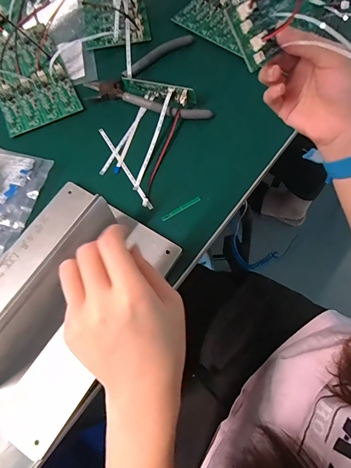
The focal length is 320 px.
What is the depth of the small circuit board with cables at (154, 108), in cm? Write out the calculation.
Edge pixels: (105, 82), (150, 209)
Real size across the view ≈ 14.6 cm
Size in the image = √((150 − 105)² + (209 − 82)²) = 135 px
Depth = focal length × real size ÷ size in the image = 320 × 14.6 ÷ 135 = 34.6 cm
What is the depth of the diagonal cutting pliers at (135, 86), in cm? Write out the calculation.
Edge pixels: (83, 84), (213, 116)
Real size across the view ≈ 16.1 cm
Size in the image = √((213 − 83)² + (116 − 84)²) = 134 px
Depth = focal length × real size ÷ size in the image = 320 × 16.1 ÷ 134 = 38.4 cm
